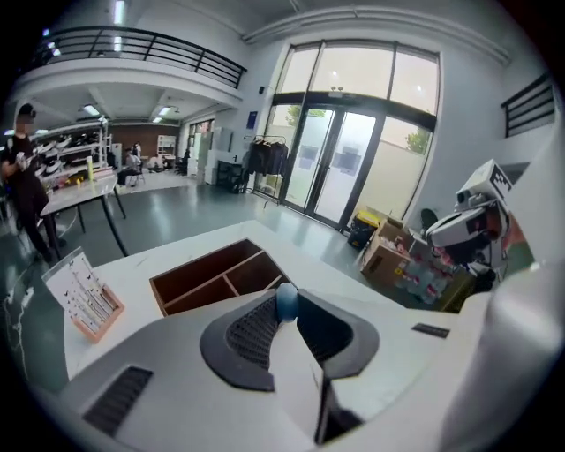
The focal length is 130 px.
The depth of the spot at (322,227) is 269 centimeters.
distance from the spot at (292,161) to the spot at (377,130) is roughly 183 centimeters
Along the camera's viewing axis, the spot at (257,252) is 27 centimeters out.
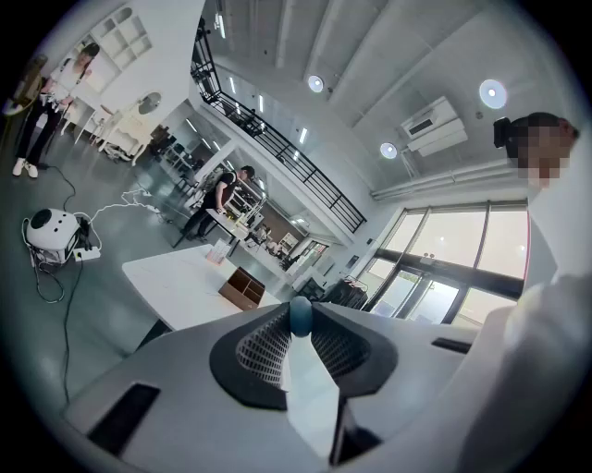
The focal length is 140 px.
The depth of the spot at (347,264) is 406 centimeters.
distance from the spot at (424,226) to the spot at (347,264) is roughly 241 centimeters
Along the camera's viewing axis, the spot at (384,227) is 385 centimeters out.
